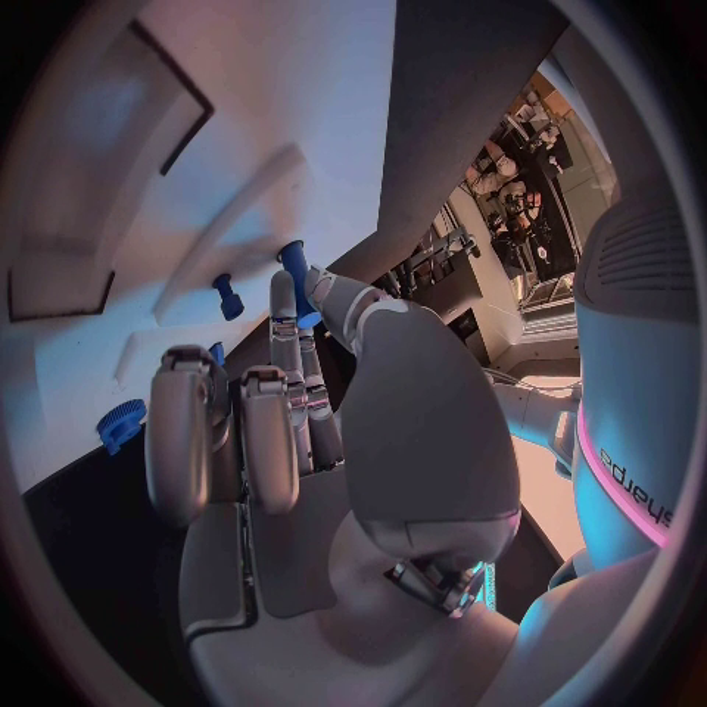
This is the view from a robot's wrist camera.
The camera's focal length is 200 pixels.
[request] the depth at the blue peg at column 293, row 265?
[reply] ~0.124 m
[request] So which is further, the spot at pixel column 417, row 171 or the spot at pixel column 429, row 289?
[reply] the spot at pixel column 429, row 289
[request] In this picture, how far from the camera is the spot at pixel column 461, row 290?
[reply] ~1.318 m
